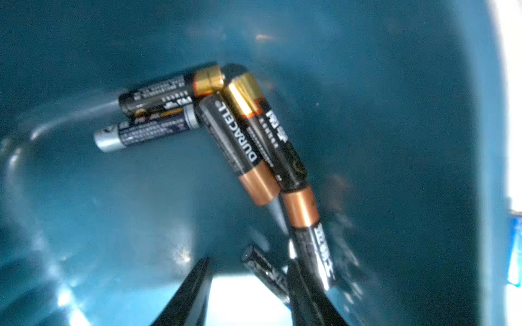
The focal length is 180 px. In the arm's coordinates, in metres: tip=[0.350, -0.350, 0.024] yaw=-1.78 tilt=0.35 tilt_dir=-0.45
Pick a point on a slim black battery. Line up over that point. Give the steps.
Slim black battery: at (263, 267)
Spot straight below the gripper: (254, 266)
Offset right in the picture ≈ 0.004 m
Offset up in the picture ≈ 0.001 m
Picture right, in the arm's axes = (cos(yaw), sin(yaw)) = (cos(-1.78), sin(-1.78)) = (-0.208, -0.978)
Picture up, in the arm's axes = (-sin(yaw), cos(yaw)) = (0.978, -0.208)
Move = offset right · picture right + offset up · picture up = 0.004 · (-0.208, -0.978) + 0.001 · (0.978, -0.208) = (0.000, -0.004) m
New position = tip + move = (0.350, -0.350) + (0.000, -0.004) = (0.350, -0.354) m
Distance to move = √(0.000² + (-0.004)²) = 0.004 m
Lined up already (within 0.02 m)? 0.004 < 0.02, so yes
